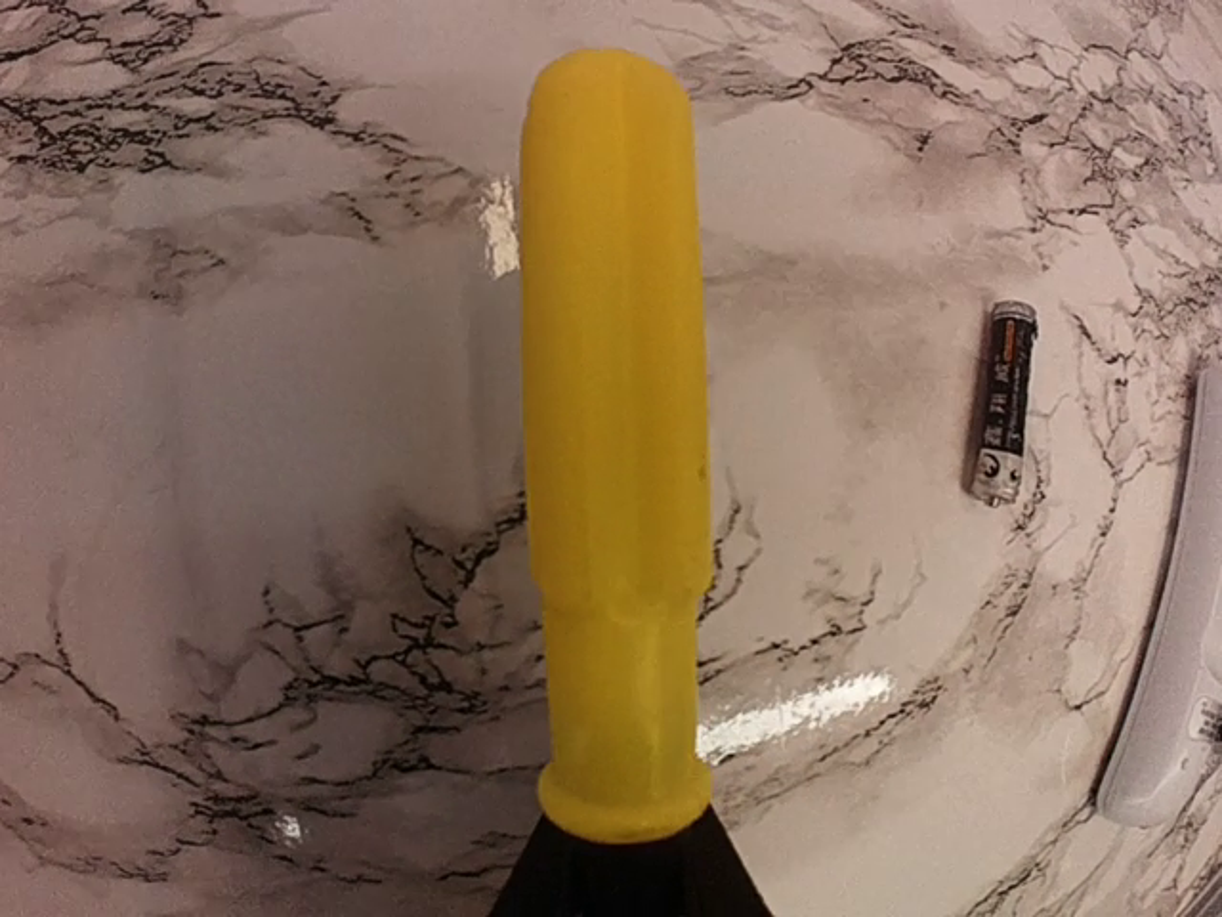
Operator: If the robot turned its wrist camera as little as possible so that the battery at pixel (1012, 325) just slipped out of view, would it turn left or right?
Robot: left
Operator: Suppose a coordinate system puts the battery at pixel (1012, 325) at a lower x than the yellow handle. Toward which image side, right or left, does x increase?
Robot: left
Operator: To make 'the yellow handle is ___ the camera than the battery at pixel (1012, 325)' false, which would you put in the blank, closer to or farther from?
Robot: farther from
